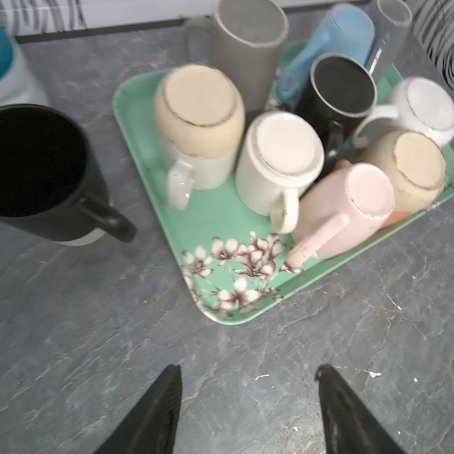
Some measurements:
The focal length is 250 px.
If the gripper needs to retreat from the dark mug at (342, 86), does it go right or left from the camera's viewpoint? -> Left.
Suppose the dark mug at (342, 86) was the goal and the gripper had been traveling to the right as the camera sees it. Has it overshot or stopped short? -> Stopped short.
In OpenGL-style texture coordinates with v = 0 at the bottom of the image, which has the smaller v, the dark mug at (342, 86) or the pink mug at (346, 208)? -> The pink mug.
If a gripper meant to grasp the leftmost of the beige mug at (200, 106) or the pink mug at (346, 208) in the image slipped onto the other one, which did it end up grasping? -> The pink mug.
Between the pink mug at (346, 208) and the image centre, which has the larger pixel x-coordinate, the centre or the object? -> The object.
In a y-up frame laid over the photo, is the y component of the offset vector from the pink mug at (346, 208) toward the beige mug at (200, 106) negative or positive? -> Positive.
